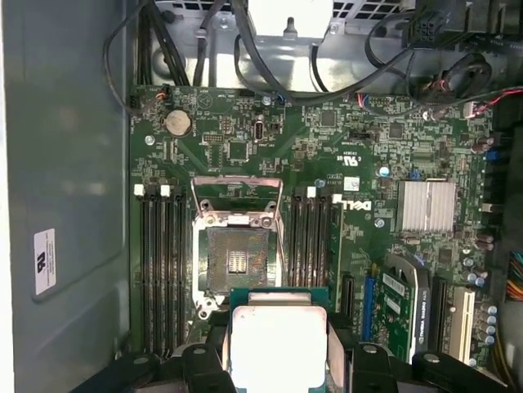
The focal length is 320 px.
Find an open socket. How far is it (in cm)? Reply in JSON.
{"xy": [238, 259], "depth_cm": 27.5}
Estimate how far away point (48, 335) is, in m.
0.165
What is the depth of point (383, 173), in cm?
27.0
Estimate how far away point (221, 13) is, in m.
0.268
